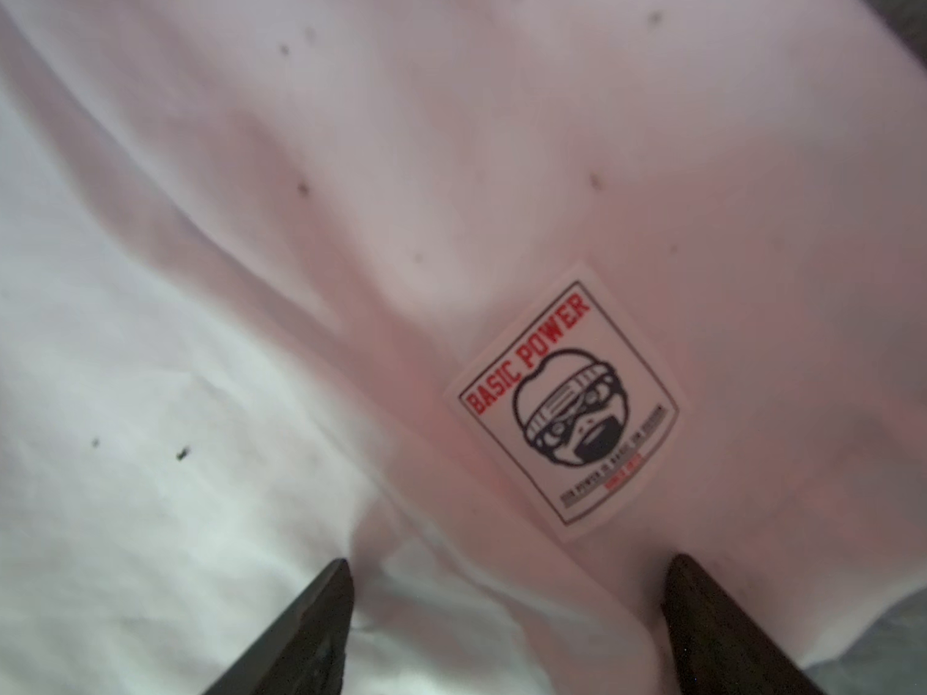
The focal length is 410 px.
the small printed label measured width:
4.2 cm
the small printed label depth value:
9.4 cm
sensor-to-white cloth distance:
8.6 cm
